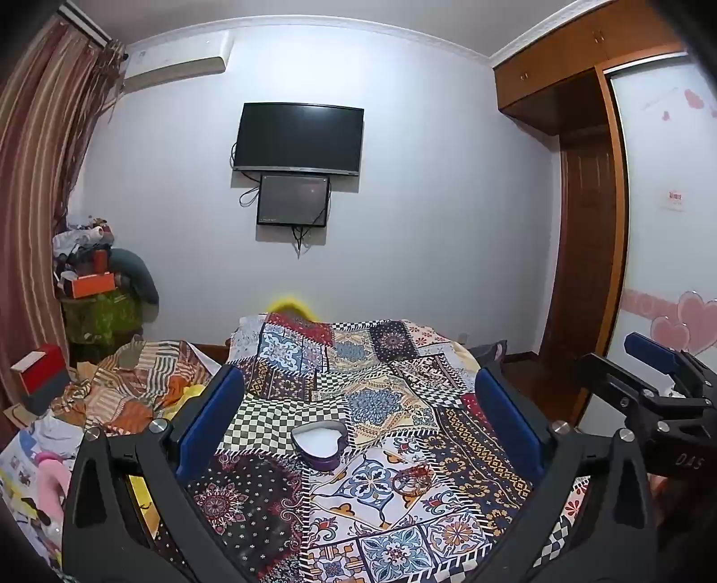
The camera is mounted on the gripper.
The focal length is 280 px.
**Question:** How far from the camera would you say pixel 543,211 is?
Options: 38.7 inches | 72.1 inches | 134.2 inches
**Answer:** 72.1 inches

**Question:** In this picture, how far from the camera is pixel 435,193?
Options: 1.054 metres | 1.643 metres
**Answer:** 1.643 metres

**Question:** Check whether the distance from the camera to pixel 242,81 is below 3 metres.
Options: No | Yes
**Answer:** Yes

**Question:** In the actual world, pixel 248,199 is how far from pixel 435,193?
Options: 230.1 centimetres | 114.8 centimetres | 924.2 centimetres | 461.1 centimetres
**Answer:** 114.8 centimetres

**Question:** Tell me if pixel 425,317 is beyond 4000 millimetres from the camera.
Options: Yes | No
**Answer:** No

